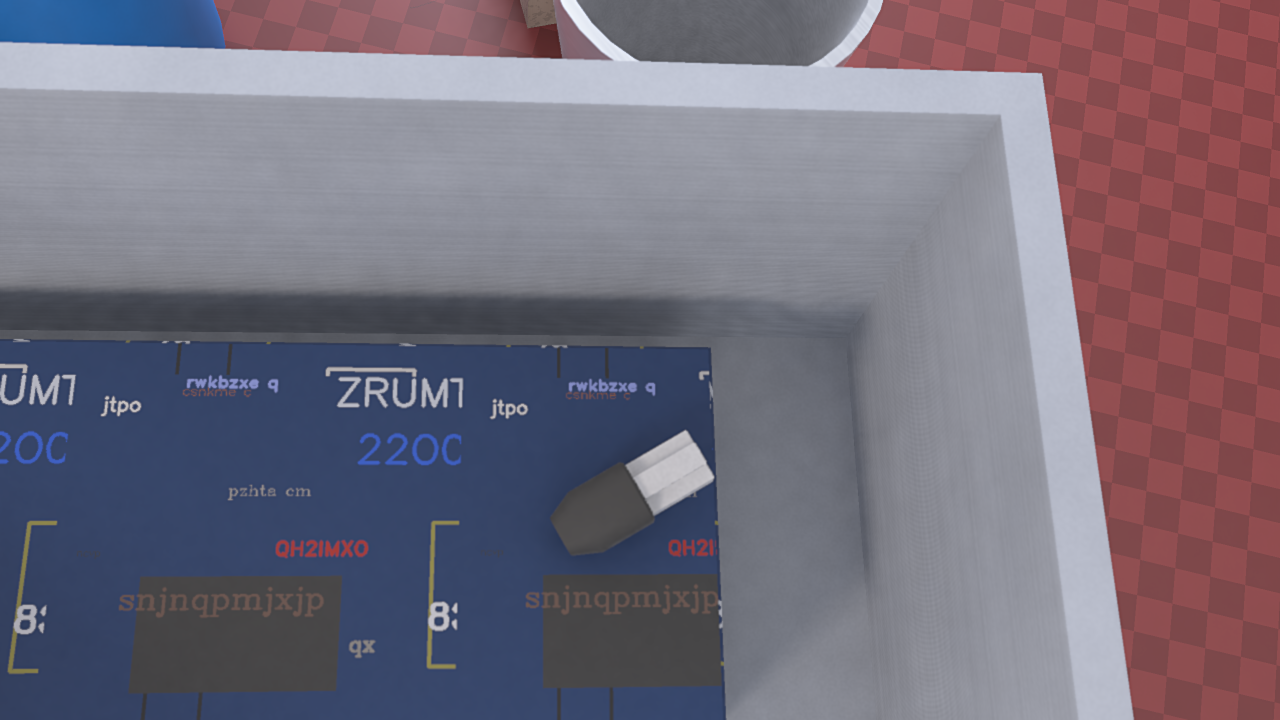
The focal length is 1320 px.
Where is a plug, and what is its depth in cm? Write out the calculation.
Location: (629, 496)
Opposite edges: (560, 537), (701, 454)
Size in the image = √((701 − 560)² + (537 − 454)²) = 164 px
Real size ≈ 3.4 cm
Depth = focal length × real size ÷ size in the image = 1320 × 3.4 ÷ 164 = 27.4 cm
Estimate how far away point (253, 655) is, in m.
0.27
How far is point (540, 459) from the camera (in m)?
0.29
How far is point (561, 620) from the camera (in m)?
0.28
